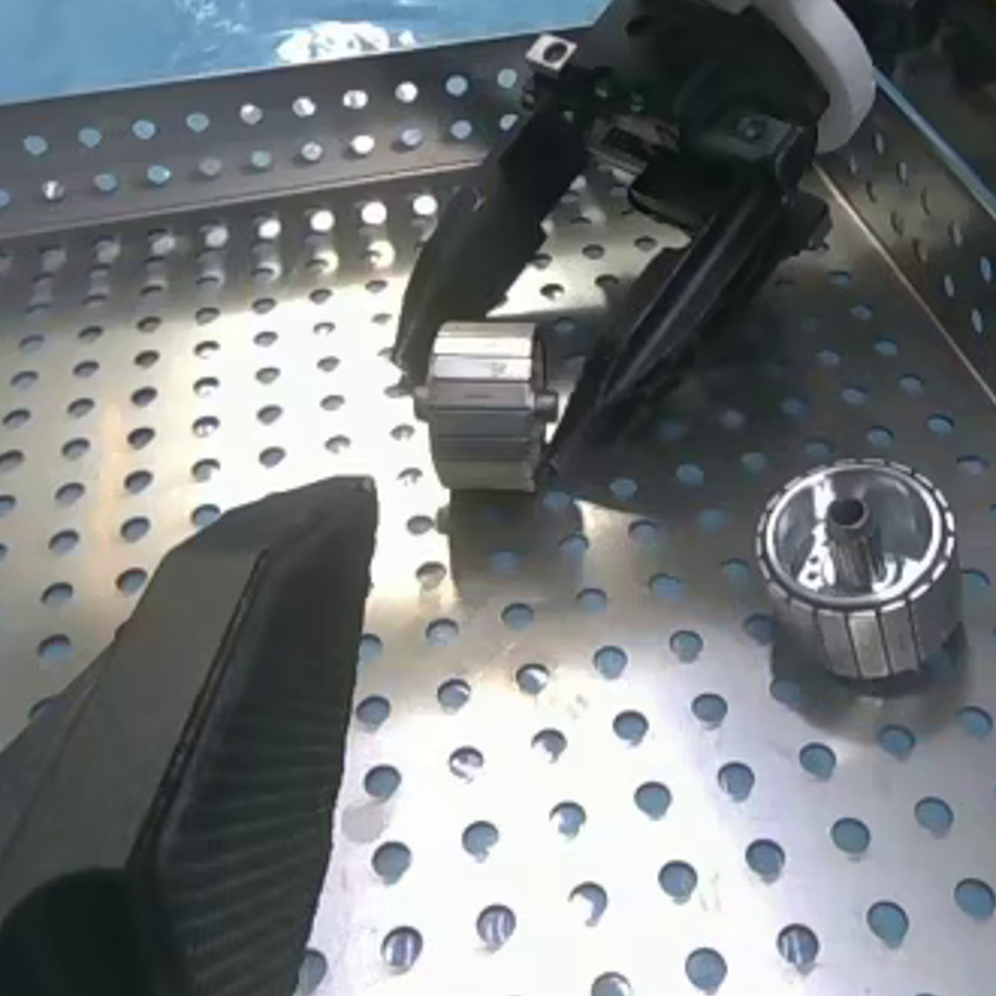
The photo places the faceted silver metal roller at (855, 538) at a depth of 20.6 cm.
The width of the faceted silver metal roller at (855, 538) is 3.5 cm.
